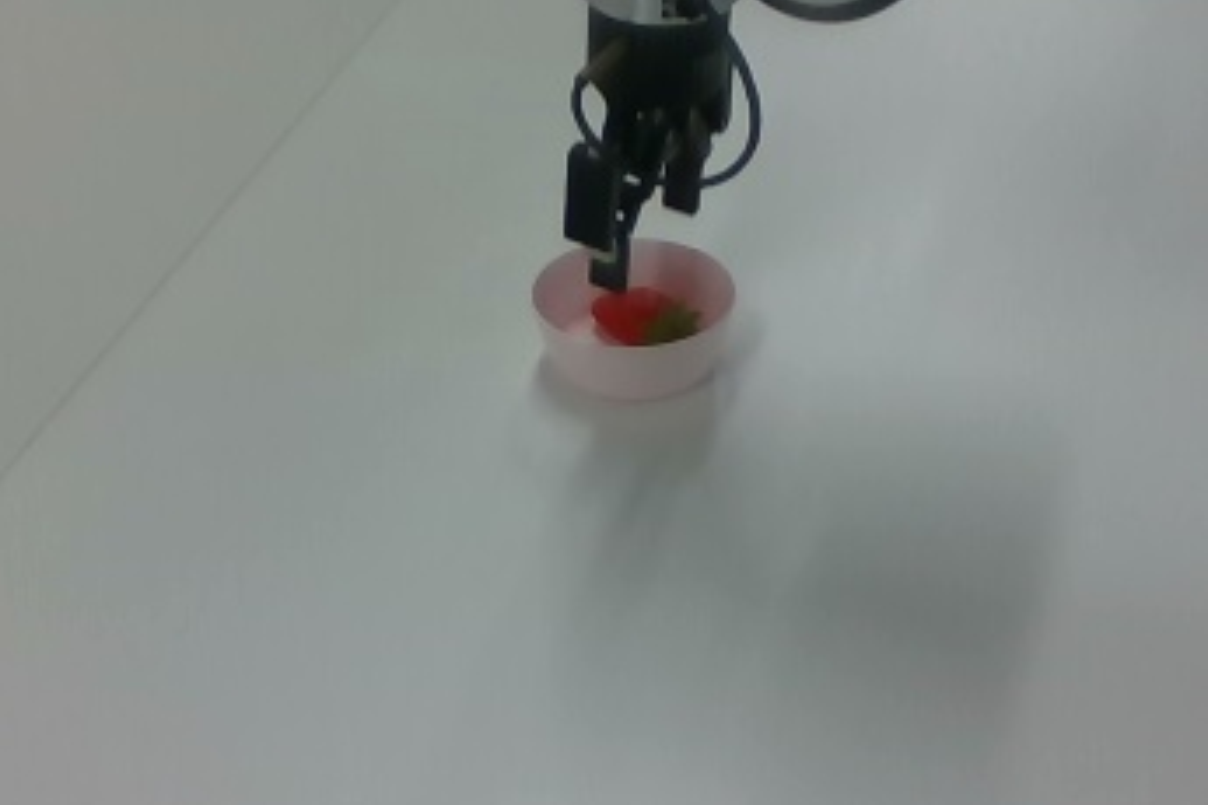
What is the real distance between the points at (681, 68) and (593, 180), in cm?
7.3
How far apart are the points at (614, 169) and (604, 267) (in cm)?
7.9
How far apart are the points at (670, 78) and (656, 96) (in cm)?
1.2
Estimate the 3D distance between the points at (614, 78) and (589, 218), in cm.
8.5
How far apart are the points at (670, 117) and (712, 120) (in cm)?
7.0
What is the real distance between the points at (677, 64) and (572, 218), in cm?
10.1
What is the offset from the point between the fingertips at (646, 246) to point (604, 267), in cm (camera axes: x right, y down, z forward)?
-2.8, 1.5, -4.6
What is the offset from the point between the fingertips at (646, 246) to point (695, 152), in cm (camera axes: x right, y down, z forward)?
2.6, -5.2, -1.5
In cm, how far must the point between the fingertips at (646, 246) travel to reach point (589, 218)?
7.0
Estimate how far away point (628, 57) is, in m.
1.09
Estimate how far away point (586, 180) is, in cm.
111.5
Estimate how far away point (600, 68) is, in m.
1.11
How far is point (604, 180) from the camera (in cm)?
110.8
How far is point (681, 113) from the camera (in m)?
1.15
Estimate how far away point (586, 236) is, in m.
1.14
